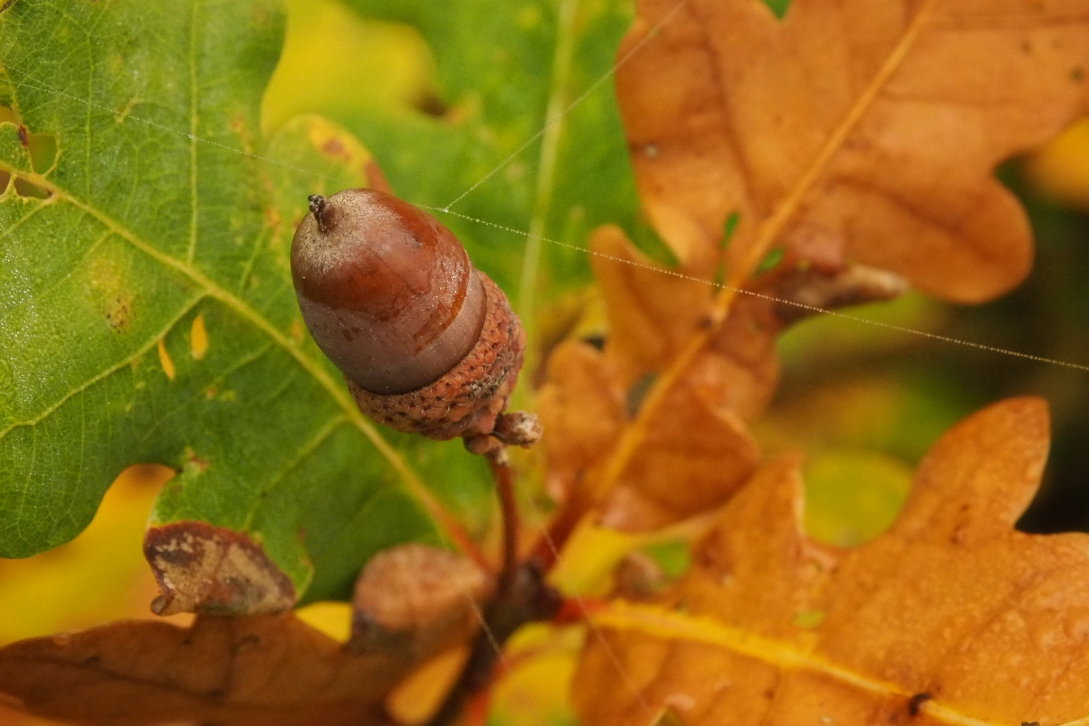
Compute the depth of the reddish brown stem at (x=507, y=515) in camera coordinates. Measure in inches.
5.6 in

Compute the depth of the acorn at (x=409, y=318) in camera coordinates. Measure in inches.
4.7 in

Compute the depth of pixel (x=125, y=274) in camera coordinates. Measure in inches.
5.2 in

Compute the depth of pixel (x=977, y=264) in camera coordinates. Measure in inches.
6.3 in

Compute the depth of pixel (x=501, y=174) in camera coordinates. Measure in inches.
6.9 in

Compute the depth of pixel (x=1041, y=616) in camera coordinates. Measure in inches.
5.0 in

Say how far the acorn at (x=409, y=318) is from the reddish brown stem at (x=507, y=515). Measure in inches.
1.2 in

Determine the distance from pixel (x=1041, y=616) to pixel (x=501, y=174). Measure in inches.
3.1 in

